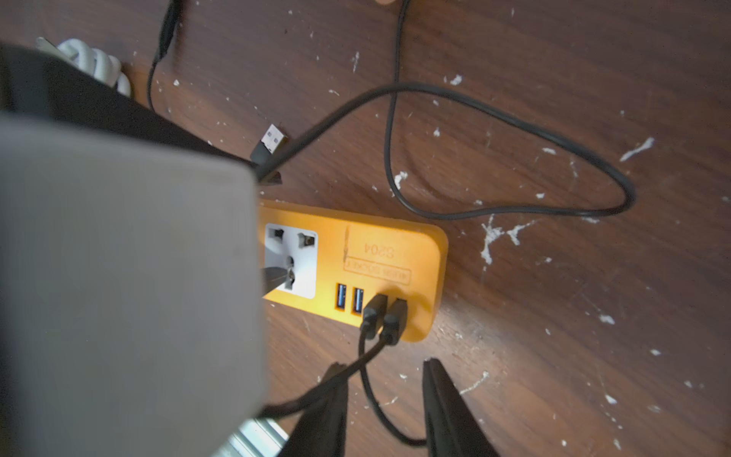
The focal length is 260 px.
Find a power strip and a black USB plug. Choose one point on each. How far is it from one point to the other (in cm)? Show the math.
Power strip: pixel (351, 256), depth ≈ 12.5 cm
Black USB plug: pixel (394, 321), depth ≈ 10.2 cm
Gap across the image ≈ 2.9 cm
Depth gap = 12.5 − 10.2 = 2.3 cm
Distance = √(gap across the image² + depth gap²) = √(2.9² + 2.3²) = 3.7 cm
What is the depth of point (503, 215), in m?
0.126
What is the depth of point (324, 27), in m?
0.149
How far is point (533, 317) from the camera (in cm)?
12.7
